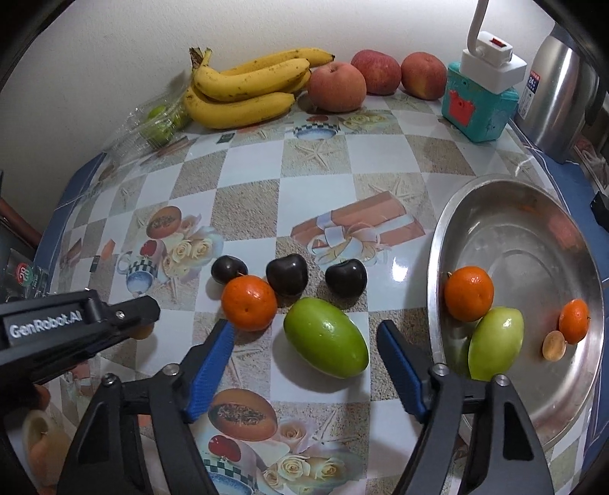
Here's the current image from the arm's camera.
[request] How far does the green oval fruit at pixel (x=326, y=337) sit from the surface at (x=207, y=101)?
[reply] about 32.1 centimeters
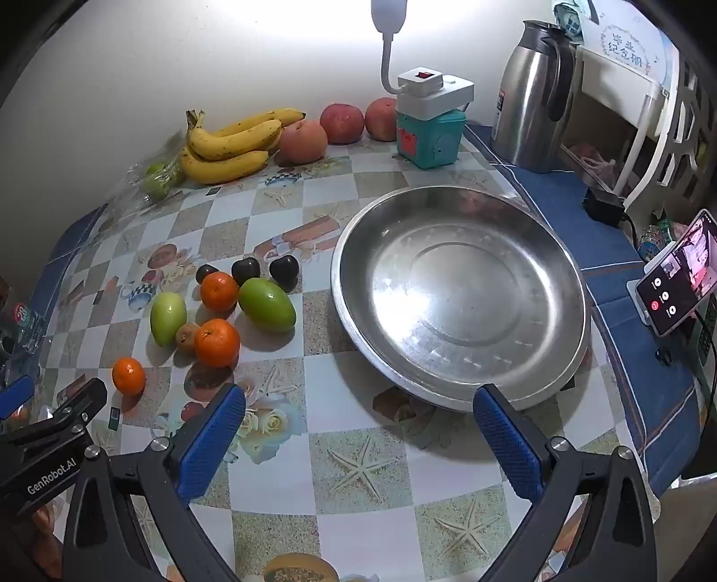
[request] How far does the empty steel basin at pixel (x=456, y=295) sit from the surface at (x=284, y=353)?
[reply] about 15.3 centimeters
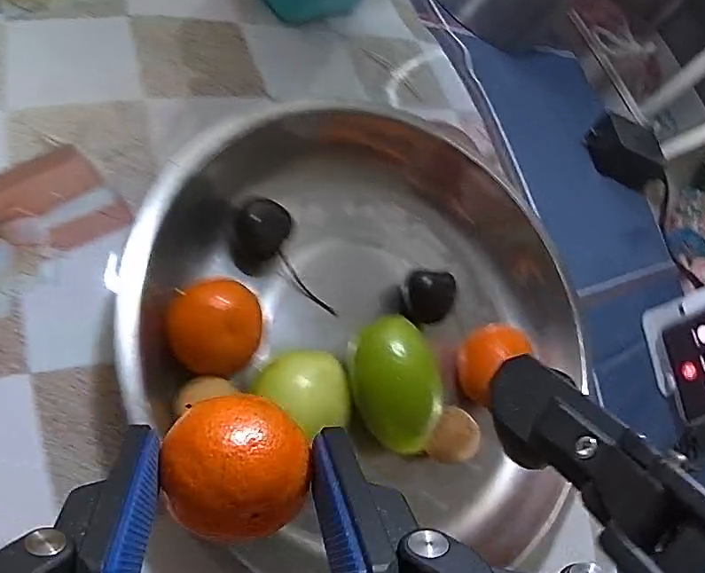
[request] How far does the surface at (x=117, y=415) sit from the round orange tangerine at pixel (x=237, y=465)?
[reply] about 10.1 centimeters
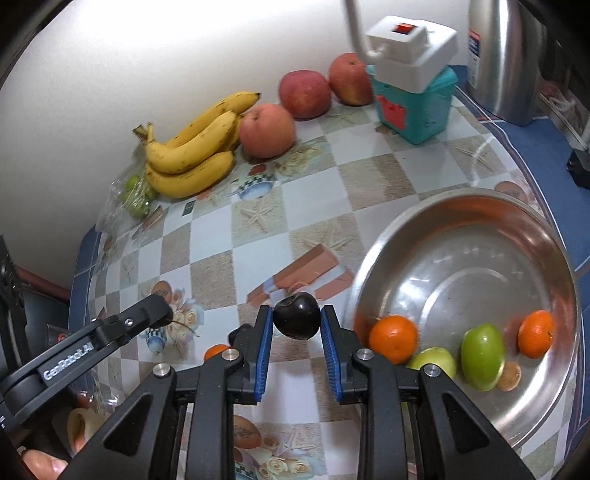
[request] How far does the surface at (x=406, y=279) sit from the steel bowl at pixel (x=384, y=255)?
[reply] about 3.4 centimeters
